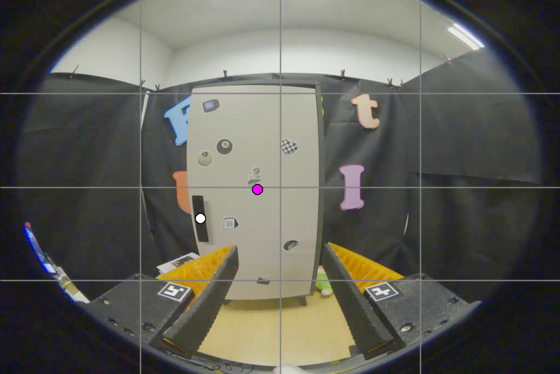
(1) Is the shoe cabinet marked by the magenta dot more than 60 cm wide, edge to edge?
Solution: No
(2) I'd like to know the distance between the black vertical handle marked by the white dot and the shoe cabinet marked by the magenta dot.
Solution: 19.3 cm
